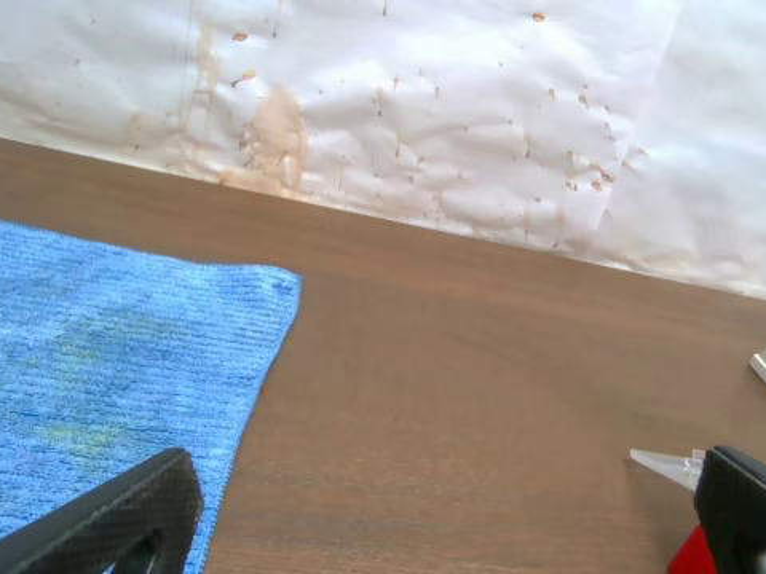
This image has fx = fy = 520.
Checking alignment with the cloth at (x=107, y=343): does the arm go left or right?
Left

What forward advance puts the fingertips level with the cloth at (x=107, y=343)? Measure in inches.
7.5 in

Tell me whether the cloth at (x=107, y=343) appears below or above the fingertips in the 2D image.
Above

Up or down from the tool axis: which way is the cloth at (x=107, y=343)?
Down

